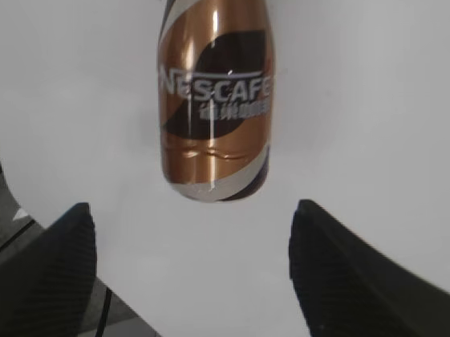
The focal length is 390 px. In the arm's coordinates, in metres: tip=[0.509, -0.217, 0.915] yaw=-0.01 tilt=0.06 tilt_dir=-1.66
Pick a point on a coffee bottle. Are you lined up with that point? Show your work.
Coffee bottle: at (215, 81)
Going straight down, the gripper lands at: (189, 120)
Gap right in the image: about 0.012 m
Gap up in the image: about 0.019 m
Image right, in the arm's axes = (cos(yaw), sin(yaw)) = (cos(-0.01), sin(-0.01)) = (1.000, -0.010)
Image up, in the arm's axes = (-sin(yaw), cos(yaw)) = (0.010, 1.000)
Move = gap right * image right + gap up * image up = 0.012 * (1.000, -0.010) + 0.019 * (0.010, 1.000) = (0.012, 0.019) m
New position = tip + move = (0.509, -0.217) + (0.012, 0.019) = (0.521, -0.198) m
Length of the move = sqrt(0.012^2 + 0.019^2) = 0.022 m
Lined up (within 0.02 m)? 0.022 >= 0.02, so no
